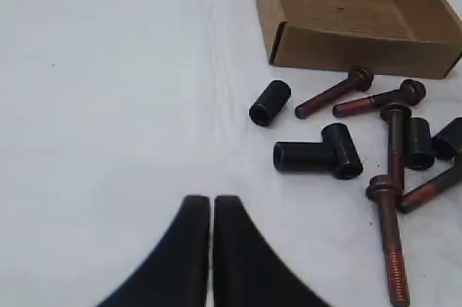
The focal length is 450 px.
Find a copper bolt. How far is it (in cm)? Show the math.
Position in the image: (382, 190)
Endpoints: (380, 175), (409, 304)
Size in the image = √((409 − 380)² + (304 − 175)²) = 132 px
True size ≈ 7.2 cm
Depth = focal length × true size / size in the image = 450 × 7.2 / 132 = 24.5 cm
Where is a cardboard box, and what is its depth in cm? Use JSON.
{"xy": [344, 5], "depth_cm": 43.2}
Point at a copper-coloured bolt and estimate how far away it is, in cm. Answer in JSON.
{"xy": [359, 78], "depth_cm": 33.9}
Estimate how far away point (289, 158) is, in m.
0.270
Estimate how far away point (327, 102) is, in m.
0.324
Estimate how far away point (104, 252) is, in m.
0.227
